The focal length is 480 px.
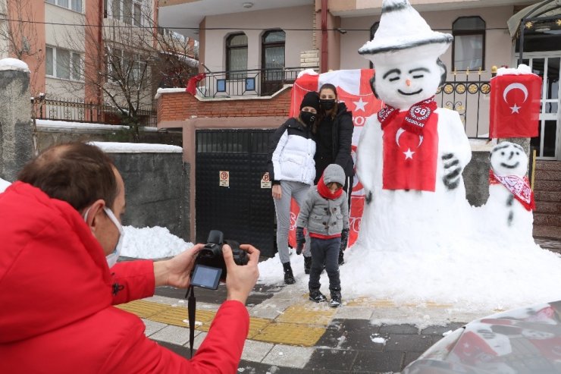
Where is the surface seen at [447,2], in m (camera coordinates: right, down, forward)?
(3.93, -4.33, 11.28)

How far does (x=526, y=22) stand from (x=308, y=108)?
16.0ft

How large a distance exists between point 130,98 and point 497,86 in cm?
1331

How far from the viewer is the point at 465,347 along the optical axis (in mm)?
2033

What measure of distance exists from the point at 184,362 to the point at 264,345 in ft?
7.56

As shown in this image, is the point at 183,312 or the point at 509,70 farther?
the point at 509,70

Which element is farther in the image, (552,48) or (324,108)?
(552,48)

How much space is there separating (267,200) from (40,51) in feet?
42.7

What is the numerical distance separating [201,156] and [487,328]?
327 inches

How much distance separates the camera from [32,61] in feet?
57.4

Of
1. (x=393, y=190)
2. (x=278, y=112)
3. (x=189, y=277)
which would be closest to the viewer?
(x=189, y=277)

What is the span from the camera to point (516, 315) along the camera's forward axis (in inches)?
92.4

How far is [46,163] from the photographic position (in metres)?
1.28

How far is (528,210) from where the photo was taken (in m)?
5.06

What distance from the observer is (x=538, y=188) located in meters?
8.58

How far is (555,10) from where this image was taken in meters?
9.55

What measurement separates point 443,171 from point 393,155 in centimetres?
55

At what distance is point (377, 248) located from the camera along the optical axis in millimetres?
5172

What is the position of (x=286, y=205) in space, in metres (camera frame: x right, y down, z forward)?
(0.07, 0.20, 5.21)

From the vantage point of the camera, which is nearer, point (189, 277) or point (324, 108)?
point (189, 277)

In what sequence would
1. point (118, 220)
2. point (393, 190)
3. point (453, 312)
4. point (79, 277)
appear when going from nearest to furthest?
1. point (79, 277)
2. point (118, 220)
3. point (453, 312)
4. point (393, 190)

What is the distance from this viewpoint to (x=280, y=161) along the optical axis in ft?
17.0

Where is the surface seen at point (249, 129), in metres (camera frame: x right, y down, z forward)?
(-0.61, -1.15, 9.57)
